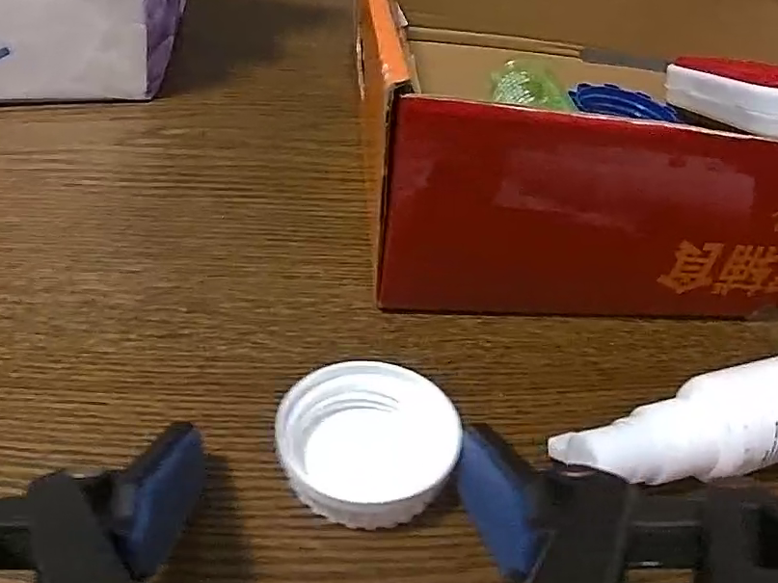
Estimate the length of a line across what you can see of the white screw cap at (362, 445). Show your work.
Real span ~ 3.9 cm
Opposite edges: (335, 521), (393, 364)
Span in the image = sqrt((393 - 335)**2 + (521 - 364)**2) = 167 px
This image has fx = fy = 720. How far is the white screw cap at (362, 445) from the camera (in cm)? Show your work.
Distance from the camera = focal length * real span / span in the image = 720 * 3.9 / 167 = 16.8 cm
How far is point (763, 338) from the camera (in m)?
0.209
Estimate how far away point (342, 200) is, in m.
0.256
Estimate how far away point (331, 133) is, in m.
0.294
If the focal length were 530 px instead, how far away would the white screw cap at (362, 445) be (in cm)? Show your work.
Distance from the camera = focal length * real span / span in the image = 530 * 3.9 / 167 = 12.4 cm
